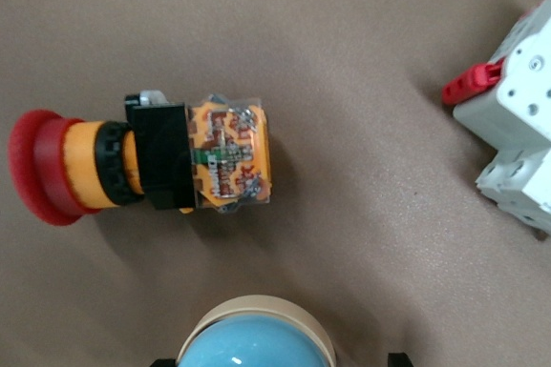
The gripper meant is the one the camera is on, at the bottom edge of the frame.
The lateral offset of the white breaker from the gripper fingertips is 7.8 cm to the right.
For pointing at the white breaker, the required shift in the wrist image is up.
